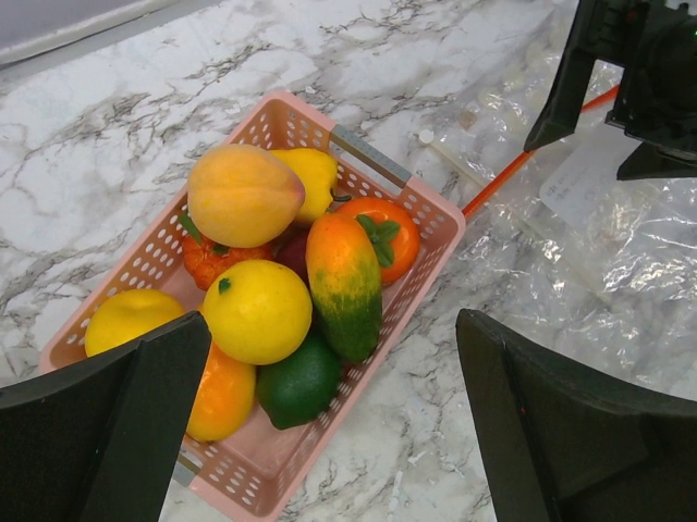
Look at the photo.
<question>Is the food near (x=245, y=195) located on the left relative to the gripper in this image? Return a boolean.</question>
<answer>True</answer>
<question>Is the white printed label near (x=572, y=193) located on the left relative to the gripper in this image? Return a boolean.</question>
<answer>False</answer>
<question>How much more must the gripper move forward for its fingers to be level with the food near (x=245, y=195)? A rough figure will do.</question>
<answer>15 centimeters</answer>
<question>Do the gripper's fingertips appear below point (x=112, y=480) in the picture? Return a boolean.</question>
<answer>False</answer>
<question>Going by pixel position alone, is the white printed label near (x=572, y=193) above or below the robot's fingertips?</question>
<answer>Above</answer>
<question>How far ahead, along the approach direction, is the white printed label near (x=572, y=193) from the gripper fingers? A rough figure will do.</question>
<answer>27 centimeters</answer>
